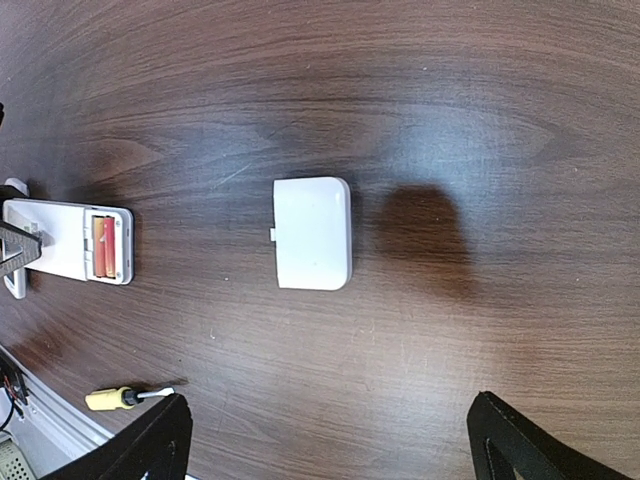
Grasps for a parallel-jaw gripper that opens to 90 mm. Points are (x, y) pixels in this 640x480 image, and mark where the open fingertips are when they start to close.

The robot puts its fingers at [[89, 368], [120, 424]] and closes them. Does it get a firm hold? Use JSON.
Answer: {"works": true}

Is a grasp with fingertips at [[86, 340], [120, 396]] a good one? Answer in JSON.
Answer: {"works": false, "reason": "finger_hits_object"}

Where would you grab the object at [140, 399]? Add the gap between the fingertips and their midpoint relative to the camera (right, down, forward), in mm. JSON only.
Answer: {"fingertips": [[113, 376], [132, 414]], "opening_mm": 39, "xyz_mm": [-178, 139, 240]}

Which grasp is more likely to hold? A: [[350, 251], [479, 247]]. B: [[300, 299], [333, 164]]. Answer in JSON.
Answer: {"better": "B", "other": "finger_hits_object"}

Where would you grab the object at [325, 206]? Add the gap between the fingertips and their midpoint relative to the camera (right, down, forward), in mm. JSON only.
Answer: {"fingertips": [[258, 232], [374, 233]], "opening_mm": 62, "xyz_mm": [-6, -2, 170]}

